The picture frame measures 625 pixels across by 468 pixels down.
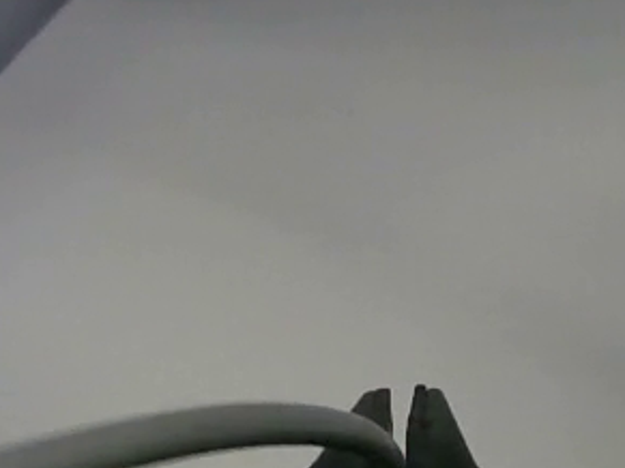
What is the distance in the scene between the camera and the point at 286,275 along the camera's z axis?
0.431 meters

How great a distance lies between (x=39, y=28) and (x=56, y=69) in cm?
14.2

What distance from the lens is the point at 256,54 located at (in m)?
0.557

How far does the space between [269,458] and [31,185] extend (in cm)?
29.6

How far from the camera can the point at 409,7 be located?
0.516m

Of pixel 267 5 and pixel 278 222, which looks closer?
pixel 278 222

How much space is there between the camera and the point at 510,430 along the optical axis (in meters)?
0.325

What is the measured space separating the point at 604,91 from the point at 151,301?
0.846 feet

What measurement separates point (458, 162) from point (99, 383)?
21.4 cm

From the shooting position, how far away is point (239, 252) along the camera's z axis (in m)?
0.457

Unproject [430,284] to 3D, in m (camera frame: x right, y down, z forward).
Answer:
(0.055, 0.023, 0.387)

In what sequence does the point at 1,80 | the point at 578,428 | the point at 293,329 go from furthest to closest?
the point at 1,80 > the point at 293,329 > the point at 578,428

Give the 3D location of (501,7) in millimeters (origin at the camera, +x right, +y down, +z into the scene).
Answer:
(107, -127, 479)

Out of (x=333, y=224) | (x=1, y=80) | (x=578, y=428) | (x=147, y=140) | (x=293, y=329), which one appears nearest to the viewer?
(x=578, y=428)

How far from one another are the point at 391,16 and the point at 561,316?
0.810 ft

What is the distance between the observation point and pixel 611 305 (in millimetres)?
336

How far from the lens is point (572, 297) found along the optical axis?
347mm

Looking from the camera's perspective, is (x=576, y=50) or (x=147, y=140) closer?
(x=576, y=50)

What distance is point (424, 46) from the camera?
0.488 meters

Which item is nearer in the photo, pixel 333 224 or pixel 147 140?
pixel 333 224

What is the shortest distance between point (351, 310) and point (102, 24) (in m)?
0.374

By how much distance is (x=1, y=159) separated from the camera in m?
0.619

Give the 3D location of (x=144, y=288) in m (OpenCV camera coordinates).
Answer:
(-0.088, 0.030, 0.474)
